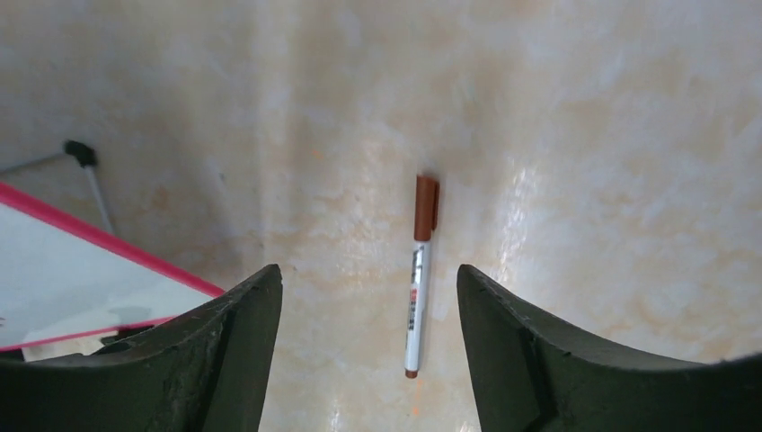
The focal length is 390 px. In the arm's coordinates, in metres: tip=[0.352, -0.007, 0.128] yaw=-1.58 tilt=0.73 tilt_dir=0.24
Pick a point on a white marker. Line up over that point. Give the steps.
White marker: pixel (427, 184)
Going straight down, the gripper lands at: (409, 222)
Offset right in the image ~ 0.012 m
Offset up in the image ~ 0.026 m
Image right, in the arm's axes = (cos(yaw), sin(yaw)) = (cos(-1.58), sin(-1.58)) = (-0.009, -1.000)
Image up, in the arm's axes = (-sin(yaw), cos(yaw)) = (1.000, -0.009)
Move = offset right * image right + offset up * image up = 0.012 * (-0.009, -1.000) + 0.026 * (1.000, -0.009) = (0.026, -0.012) m
Goal = tip + move = (0.352, -0.007) + (0.026, -0.012) = (0.378, -0.019) m
Length of the move = sqrt(0.026**2 + (-0.012)**2) = 0.029 m
Lined up before moving (within 0.02 m)? 0.029 >= 0.02, so no
